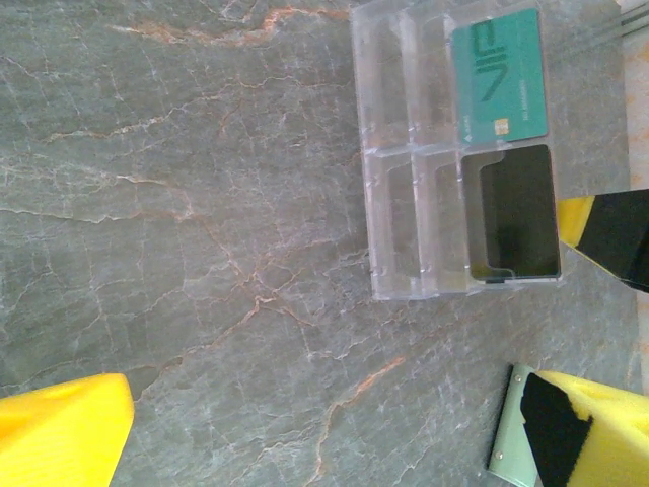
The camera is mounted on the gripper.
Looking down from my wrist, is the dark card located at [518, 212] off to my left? no
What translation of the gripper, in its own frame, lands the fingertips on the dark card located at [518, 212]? right by 13.4 cm, down by 2.8 cm and forward by 19.0 cm
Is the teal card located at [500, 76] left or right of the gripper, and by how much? right by 12.7 cm
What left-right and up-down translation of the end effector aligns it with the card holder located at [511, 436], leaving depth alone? right by 17.9 cm and down by 25.6 cm
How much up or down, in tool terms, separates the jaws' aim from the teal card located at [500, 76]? up by 5.6 cm
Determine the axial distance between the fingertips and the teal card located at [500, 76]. 24.7 cm
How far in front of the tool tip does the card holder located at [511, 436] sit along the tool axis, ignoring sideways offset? 19.3 cm
